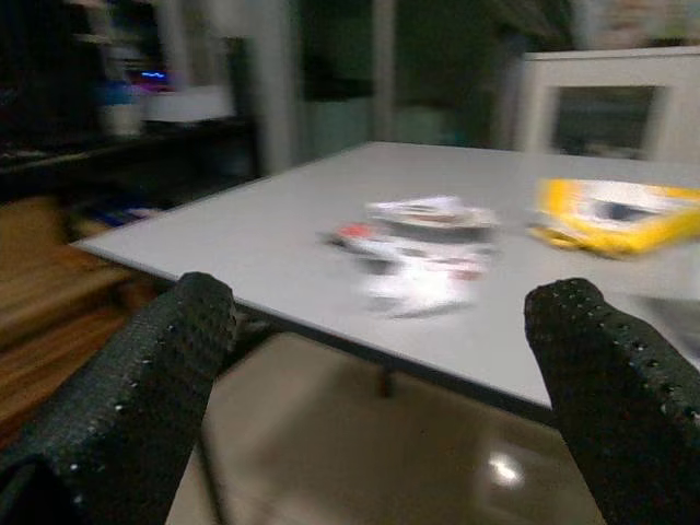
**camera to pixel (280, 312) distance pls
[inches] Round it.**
13 inches, roughly.

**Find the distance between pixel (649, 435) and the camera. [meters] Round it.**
Depth: 0.06 meters.

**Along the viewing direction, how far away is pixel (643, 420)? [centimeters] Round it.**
I'd say 6 centimeters.

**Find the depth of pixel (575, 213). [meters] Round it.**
Around 0.45 meters.

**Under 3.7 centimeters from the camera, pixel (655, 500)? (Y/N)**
N

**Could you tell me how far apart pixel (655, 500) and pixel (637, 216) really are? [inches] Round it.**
Close to 18 inches.

